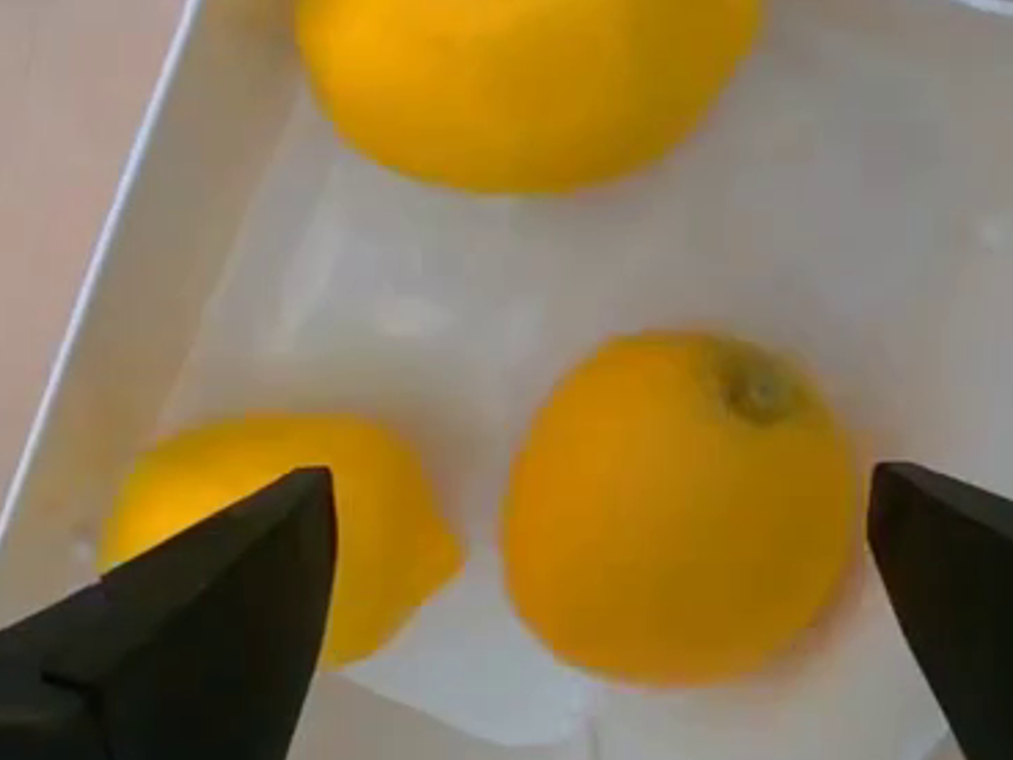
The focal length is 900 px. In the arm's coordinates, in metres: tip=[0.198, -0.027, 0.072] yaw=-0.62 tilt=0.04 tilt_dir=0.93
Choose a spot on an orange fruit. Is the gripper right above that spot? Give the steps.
Orange fruit: at (684, 480)
Going straight down, the gripper lands at: (573, 369)
Error right in the picture ≈ 0.017 m
Error up in the picture ≈ -0.012 m
Picture right, in the arm's axes = (cos(yaw), sin(yaw)) = (cos(-0.62), sin(-0.62)) = (0.814, -0.581)
Picture up, in the arm's axes = (-sin(yaw), cos(yaw)) = (0.581, 0.814)
Move = error right × picture right + error up × picture up = 0.017 × (0.814, -0.581) + (-0.012) × (0.581, 0.814) = (0.007, -0.020) m
Target = tip + move = (0.198, -0.027) + (0.007, -0.020) = (0.205, -0.047) m
Length of the move = √(0.007² + (-0.020)²) = 0.021 m
Lined up (within 0.02 m)? 0.021 ≥ 0.02, so no
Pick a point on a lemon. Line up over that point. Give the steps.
Lemon: at (218, 461)
Going straight down, the gripper lands at: (573, 369)
Error right in the picture ≈ -0.061 m
Error up in the picture ≈ -0.011 m
Picture right, in the arm's axes = (cos(yaw), sin(yaw)) = (cos(-0.62), sin(-0.62)) = (0.814, -0.581)
Picture up, in the arm's axes = (-sin(yaw), cos(yaw)) = (0.581, 0.814)
Move = error right × picture right + error up × picture up = -0.061 × (0.814, -0.581) + (-0.011) × (0.581, 0.814) = (-0.056, 0.026) m
Target = tip + move = (0.198, -0.027) + (-0.056, 0.026) = (0.142, -0.001) m
Length of the move = √((-0.056)² + 0.026²) = 0.062 m
Lined up already (within 0.02 m)? 0.062 ≥ 0.02, so no
